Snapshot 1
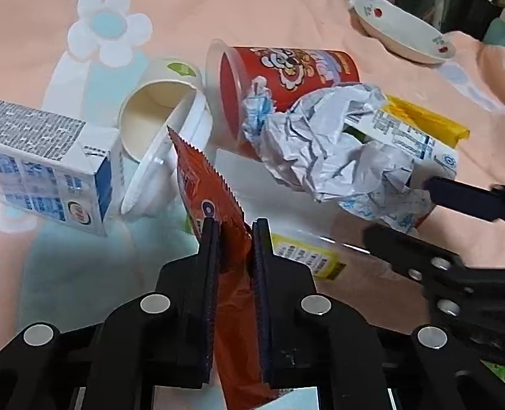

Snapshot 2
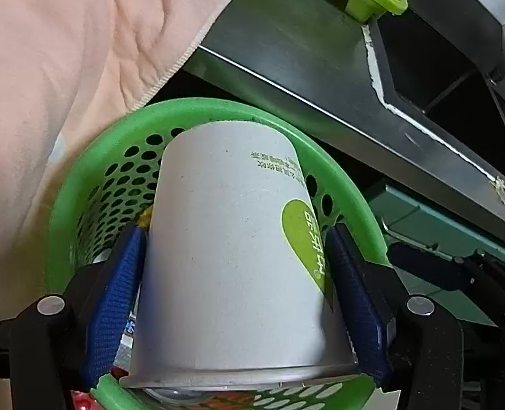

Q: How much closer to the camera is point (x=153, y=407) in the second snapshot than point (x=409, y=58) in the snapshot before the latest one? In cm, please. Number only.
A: 29.0
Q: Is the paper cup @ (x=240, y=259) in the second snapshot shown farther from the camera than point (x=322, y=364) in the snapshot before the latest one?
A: Yep.
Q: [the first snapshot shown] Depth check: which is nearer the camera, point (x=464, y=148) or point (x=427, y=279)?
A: point (x=427, y=279)
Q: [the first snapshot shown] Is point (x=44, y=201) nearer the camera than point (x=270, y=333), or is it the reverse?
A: point (x=270, y=333)
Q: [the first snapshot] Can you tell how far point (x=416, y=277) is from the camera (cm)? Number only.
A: 15.7
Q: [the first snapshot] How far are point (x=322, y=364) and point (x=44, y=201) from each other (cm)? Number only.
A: 21.0
